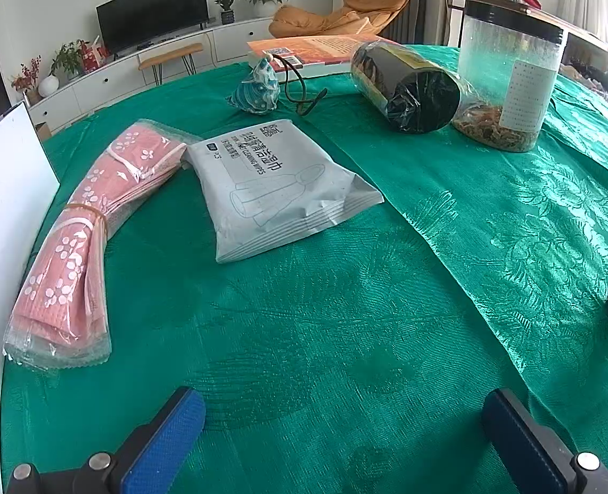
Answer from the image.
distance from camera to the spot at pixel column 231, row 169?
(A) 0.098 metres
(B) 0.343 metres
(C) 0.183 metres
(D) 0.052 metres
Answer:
(C)
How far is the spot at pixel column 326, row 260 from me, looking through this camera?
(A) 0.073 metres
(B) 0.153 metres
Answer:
(B)
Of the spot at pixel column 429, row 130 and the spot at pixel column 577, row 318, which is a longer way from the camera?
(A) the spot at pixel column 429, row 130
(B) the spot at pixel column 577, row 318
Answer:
(A)
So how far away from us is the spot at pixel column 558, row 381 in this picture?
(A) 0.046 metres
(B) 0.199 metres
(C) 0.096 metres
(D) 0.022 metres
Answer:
(C)
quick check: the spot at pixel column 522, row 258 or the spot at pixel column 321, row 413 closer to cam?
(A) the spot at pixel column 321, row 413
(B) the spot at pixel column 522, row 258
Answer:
(A)
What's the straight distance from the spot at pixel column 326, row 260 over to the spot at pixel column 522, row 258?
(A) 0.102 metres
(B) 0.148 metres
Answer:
(A)
